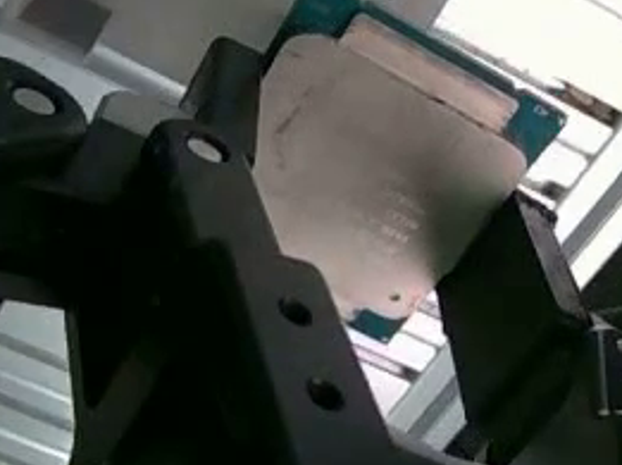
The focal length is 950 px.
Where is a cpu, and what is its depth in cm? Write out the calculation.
Position in the image: (389, 168)
Opposite edges: (265, 73), (474, 240)
Apparent span = √((474 - 265)² + (240 - 73)²) = 268 px
True span ≈ 4.4 cm
Depth = focal length · true span / apparent span = 950 · 4.4 / 268 = 15.6 cm
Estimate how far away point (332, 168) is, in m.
0.149
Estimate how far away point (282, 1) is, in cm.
35.5
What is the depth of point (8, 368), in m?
0.468
